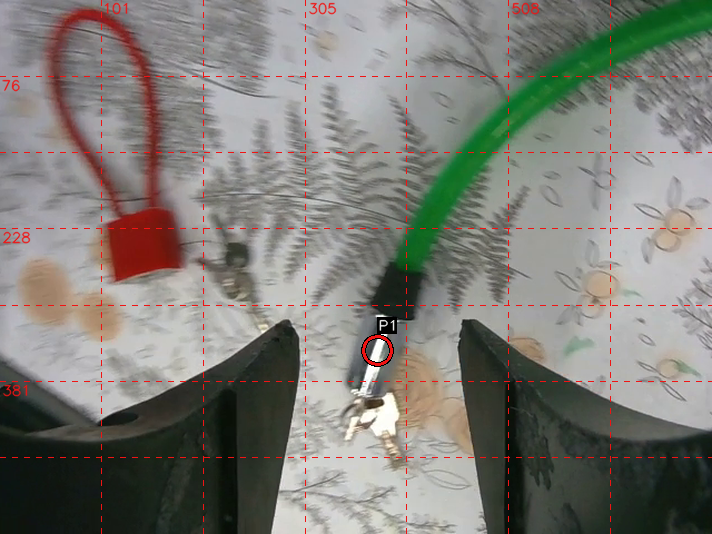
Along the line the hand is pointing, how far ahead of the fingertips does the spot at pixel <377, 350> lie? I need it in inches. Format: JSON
{"answer_in": 0.9}
